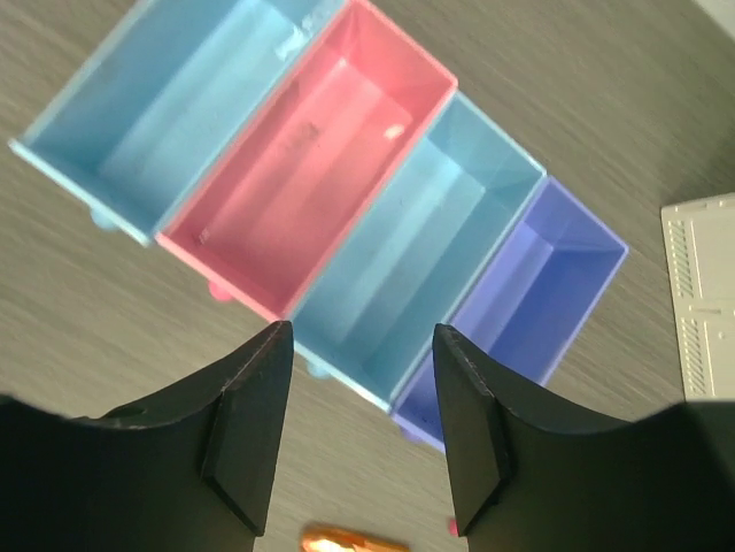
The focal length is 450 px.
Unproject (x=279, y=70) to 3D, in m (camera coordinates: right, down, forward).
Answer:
(-0.059, -0.135, 0.296)

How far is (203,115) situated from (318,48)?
0.309 ft

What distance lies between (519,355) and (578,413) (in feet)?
0.789

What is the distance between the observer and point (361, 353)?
31.5cm

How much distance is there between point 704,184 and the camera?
0.373 meters

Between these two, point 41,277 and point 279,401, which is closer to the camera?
point 279,401

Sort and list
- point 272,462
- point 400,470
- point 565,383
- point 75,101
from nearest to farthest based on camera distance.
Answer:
point 272,462, point 75,101, point 400,470, point 565,383

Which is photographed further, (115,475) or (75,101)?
(75,101)

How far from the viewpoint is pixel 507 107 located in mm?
334

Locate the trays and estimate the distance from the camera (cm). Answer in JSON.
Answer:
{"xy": [310, 150], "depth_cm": 30.2}

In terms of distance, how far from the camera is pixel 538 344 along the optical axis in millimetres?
293

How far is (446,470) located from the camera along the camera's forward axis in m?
0.336

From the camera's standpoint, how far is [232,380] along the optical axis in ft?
0.301

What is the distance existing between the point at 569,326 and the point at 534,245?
81 millimetres

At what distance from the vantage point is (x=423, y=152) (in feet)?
1.043

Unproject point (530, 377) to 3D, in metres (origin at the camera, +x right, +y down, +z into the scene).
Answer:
(0.100, 0.064, 0.280)

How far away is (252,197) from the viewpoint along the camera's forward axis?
11.62 inches

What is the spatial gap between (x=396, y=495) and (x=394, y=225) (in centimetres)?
19.6
